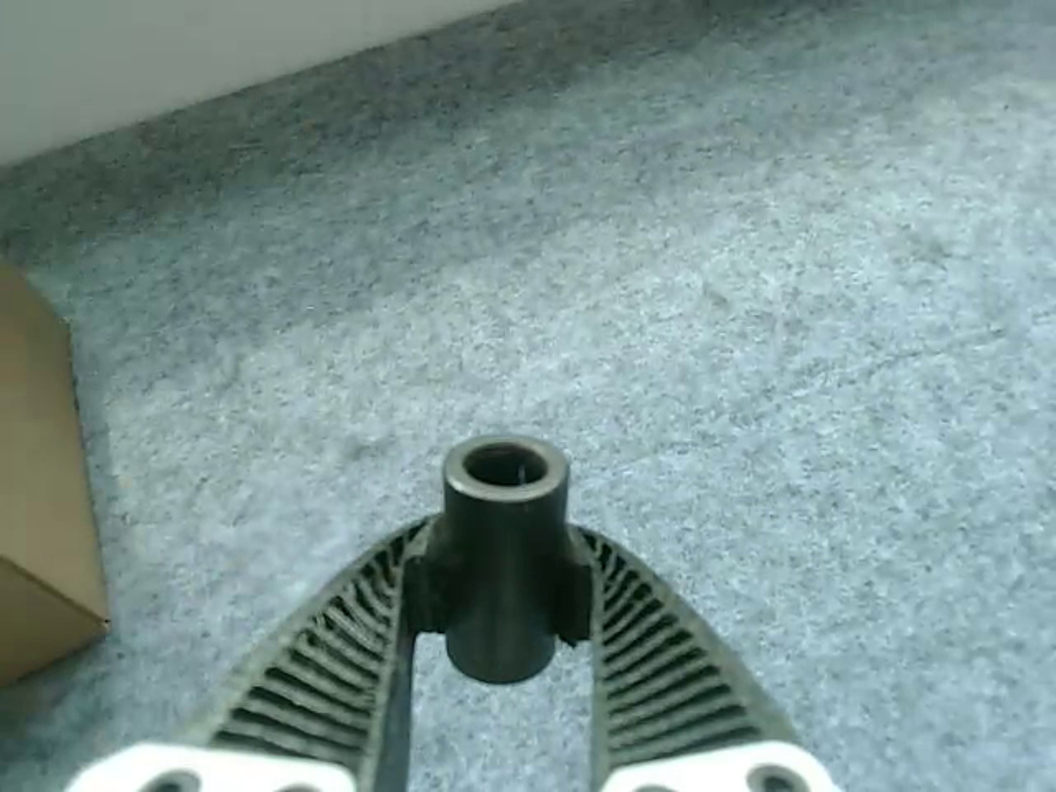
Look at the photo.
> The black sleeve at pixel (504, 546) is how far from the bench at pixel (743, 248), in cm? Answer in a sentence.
The bench and the black sleeve are 20.4 centimetres apart.
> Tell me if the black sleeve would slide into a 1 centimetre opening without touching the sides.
nope
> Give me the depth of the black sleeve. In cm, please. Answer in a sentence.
Measured from the camera, the black sleeve is 10.0 centimetres away.
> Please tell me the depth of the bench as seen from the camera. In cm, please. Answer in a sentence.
The scene depth at the bench is 27.3 centimetres.
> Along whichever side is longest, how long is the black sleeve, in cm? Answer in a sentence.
The true length of the black sleeve, not its pixel size, is 3.8 centimetres.
